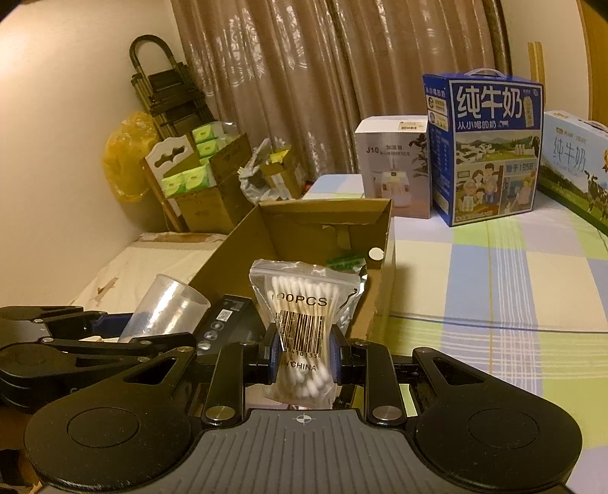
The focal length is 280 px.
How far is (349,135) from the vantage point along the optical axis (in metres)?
1.461

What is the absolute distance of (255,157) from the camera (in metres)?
1.166

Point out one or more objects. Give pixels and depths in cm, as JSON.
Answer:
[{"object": "checked tablecloth", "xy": [493, 285], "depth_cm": 36.3}]

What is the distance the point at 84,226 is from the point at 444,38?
2.061m

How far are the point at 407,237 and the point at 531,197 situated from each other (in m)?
0.306

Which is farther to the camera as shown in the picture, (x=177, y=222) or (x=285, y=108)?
(x=285, y=108)

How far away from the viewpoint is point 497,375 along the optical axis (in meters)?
0.262

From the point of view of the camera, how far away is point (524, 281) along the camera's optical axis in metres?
0.348

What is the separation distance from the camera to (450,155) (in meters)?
0.405

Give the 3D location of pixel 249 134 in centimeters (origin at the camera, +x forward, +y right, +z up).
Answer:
(169.4, -35.2, 83.9)

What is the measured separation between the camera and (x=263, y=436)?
0.050 meters

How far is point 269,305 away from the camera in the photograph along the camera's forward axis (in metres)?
0.151

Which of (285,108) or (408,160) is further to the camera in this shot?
(285,108)

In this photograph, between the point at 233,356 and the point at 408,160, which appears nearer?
the point at 233,356

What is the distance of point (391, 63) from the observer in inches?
44.04

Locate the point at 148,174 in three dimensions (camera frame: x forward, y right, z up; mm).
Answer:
(1204, -763, 441)

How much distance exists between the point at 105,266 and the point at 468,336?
1.675 meters

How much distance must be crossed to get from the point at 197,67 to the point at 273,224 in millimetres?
1807
